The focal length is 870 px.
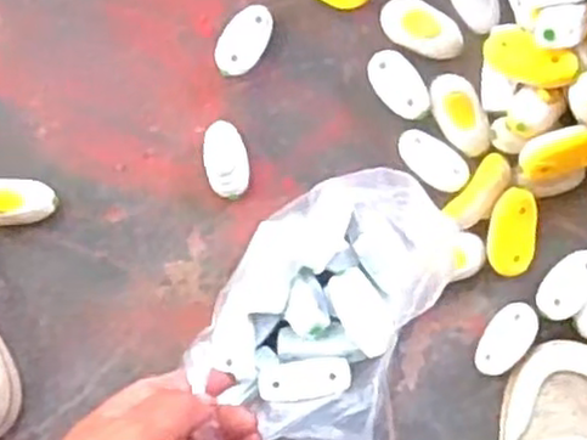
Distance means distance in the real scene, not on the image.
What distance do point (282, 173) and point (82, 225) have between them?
0.511 feet

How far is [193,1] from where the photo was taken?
64.9cm

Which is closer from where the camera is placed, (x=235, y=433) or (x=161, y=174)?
(x=235, y=433)

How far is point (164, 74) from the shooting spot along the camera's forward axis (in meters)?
0.651

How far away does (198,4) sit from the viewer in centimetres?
64.9

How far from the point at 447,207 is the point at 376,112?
90 mm

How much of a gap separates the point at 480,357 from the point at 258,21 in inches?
11.22

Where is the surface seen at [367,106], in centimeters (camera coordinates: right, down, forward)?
(5.5, -8.3, 63.7)

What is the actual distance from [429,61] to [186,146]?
188 millimetres

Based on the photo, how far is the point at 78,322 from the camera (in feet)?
2.159

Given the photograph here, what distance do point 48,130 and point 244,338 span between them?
0.713ft

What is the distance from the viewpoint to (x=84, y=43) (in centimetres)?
65.7

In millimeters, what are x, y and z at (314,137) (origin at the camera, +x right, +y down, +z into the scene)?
(15, -60, 634)

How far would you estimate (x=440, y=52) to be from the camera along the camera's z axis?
60.6 cm

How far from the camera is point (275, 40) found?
0.635 m

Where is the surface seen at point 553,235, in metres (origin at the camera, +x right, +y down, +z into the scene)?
(0.186, 0.011, 0.617)

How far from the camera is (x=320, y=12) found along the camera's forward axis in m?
0.628

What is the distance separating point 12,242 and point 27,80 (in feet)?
0.400

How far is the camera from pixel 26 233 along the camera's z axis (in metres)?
0.661

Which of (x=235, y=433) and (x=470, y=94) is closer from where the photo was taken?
(x=235, y=433)
